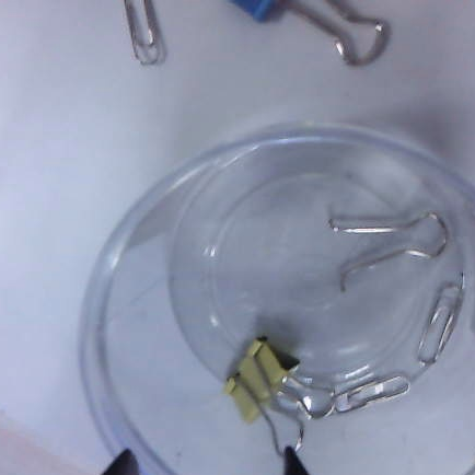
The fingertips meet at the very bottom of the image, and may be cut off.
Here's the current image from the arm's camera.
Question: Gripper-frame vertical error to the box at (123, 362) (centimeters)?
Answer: 5 down

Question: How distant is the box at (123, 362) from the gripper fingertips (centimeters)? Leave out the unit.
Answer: 10

